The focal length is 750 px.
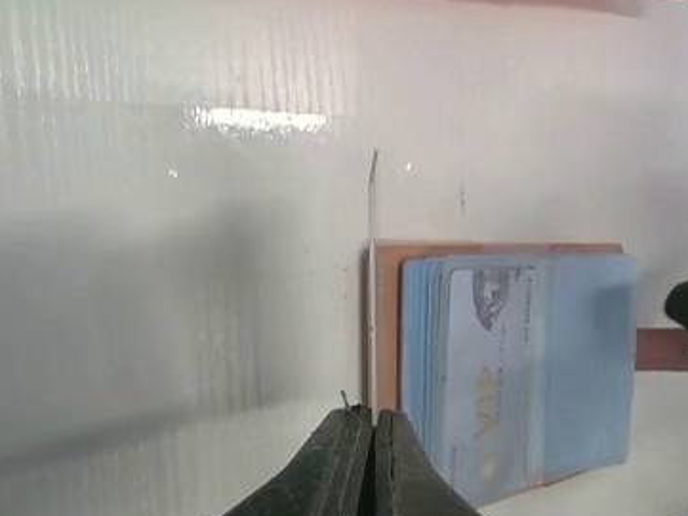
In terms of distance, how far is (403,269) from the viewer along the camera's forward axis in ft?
0.801

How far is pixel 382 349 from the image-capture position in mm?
240

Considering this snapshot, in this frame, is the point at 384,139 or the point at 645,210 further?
the point at 645,210

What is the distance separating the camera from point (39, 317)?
18.3 cm

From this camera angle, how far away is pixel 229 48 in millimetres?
213

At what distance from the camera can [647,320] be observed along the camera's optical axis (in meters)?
0.357

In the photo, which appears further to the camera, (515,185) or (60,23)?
(515,185)

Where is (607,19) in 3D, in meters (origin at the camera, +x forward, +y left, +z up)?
(0.327, -0.117, 0.105)

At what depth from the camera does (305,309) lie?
0.754 ft

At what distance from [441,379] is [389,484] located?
15.9cm

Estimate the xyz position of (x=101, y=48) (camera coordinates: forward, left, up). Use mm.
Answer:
(192, 60, 52)

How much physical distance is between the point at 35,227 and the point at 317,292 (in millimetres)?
84

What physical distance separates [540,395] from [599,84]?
0.460 ft

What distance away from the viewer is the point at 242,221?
21.7cm

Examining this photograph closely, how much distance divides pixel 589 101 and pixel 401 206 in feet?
0.398

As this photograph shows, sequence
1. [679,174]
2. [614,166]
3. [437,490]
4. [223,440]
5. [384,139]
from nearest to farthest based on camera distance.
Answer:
[437,490] → [223,440] → [384,139] → [614,166] → [679,174]

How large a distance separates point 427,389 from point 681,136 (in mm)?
217

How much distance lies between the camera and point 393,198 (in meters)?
0.251

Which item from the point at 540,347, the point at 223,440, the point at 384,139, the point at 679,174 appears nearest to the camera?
the point at 223,440

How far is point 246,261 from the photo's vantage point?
0.217 metres

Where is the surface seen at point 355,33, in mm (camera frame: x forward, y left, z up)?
(241, -4, 71)

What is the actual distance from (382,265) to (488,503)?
106mm

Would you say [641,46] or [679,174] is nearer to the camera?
[641,46]
